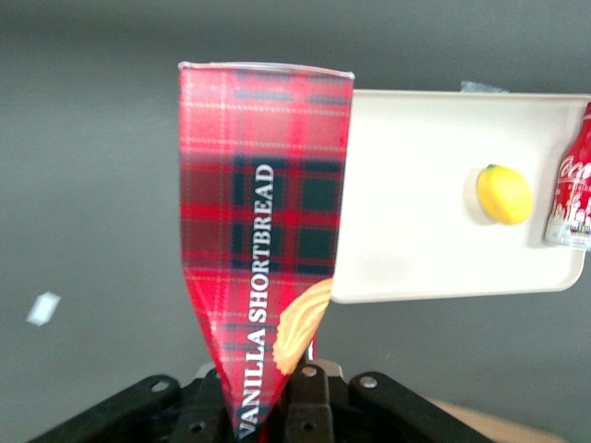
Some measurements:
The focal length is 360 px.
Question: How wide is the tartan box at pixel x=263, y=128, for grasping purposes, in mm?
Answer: 36 mm.

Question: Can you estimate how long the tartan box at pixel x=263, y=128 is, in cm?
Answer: 8.7 cm.

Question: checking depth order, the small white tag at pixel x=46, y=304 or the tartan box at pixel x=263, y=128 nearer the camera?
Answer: The tartan box.

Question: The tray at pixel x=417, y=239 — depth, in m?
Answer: 0.479 m.

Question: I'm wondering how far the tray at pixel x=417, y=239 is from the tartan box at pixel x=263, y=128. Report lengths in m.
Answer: 0.435 m.

